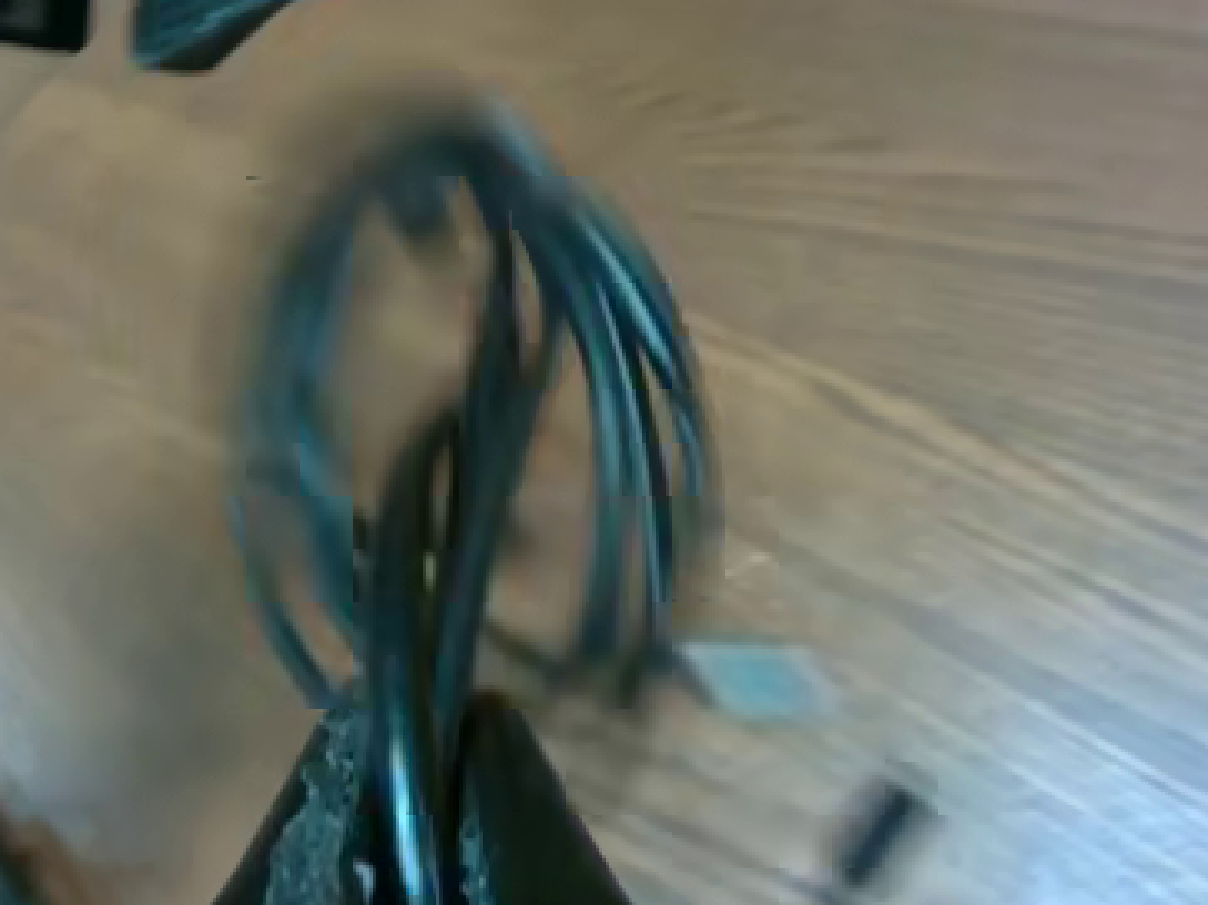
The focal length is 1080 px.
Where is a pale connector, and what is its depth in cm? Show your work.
Pixel: (743, 683)
Edges: (690, 680), (826, 680)
Apparent size = 826 - 690 = 136 px
Real size ~ 4.8 cm
Distance = focal length * real size / apparent size = 1080 * 4.8 / 136 = 38.1 cm
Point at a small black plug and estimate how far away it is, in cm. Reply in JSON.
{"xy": [876, 823], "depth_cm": 35.1}
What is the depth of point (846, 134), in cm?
50.8
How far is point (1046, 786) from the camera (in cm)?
33.7
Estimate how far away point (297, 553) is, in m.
0.513
